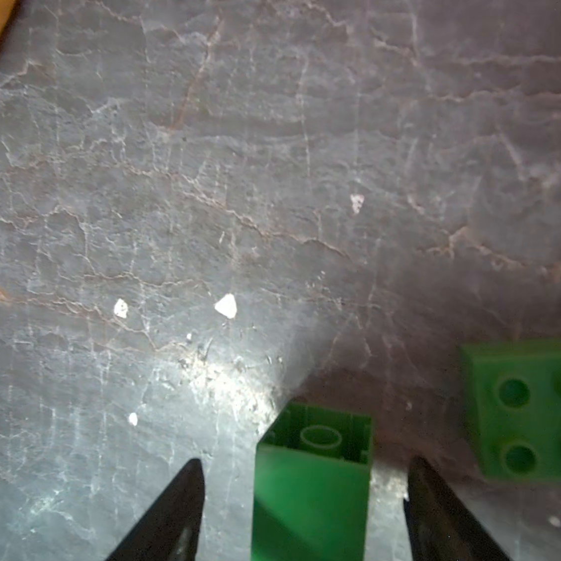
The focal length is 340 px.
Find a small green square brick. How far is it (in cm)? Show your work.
Location: (310, 516)
Edges: (253, 496), (368, 505)
Size in the image = √((368 - 253)² + (505 - 496)²) = 115 px
Physical size ≈ 3.2 cm
Depth = focal length · physical size / size in the image = 340 · 3.2 / 115 = 9.5 cm
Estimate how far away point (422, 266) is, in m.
0.109
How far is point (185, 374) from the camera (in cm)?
13.4
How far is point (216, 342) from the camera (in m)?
0.129
